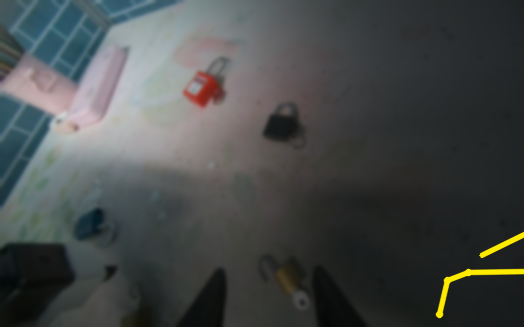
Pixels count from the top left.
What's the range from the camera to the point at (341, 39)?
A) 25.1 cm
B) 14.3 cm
A
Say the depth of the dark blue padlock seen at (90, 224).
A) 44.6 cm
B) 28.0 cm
B
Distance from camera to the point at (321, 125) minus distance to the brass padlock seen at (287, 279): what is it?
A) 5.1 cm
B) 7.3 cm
A
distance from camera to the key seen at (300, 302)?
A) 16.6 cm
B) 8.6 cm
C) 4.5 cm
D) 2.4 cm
A
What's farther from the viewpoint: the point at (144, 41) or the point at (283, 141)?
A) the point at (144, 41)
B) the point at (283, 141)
A
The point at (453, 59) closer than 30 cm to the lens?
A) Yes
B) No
A
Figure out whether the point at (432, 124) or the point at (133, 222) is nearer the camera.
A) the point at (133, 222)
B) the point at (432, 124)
B
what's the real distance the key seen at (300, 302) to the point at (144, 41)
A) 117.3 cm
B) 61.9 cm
B
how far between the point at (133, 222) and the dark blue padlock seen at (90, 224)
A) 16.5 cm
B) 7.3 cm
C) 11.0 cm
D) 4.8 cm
B
